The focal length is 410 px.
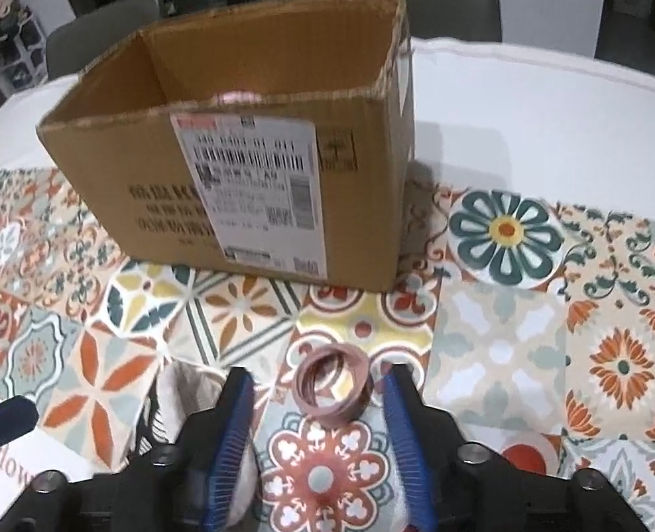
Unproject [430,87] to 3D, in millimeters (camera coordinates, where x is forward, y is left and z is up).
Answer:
(414, -115, 198)

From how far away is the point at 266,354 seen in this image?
0.859 feet

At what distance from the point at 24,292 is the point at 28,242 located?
0.079 metres

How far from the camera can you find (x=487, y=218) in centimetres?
29.6

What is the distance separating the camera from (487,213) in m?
0.298

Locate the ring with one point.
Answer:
(334, 379)

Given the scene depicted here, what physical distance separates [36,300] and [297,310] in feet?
0.879

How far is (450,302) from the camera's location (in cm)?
26.1

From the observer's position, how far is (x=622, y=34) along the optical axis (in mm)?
1912

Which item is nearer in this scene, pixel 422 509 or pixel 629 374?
pixel 422 509

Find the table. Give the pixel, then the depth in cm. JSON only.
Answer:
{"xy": [542, 131], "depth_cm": 34.8}

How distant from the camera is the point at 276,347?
0.864ft

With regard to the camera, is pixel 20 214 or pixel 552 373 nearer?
pixel 552 373

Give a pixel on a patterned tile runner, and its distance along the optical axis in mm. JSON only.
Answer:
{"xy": [642, 343], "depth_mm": 216}

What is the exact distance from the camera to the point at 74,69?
2.274ft

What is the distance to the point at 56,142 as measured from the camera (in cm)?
21.0

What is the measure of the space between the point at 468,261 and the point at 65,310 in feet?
1.111

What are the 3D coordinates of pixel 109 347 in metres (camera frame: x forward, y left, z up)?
(0.282, 0.169, -0.064)

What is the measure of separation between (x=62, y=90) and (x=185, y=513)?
887mm

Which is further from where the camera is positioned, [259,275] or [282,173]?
[259,275]
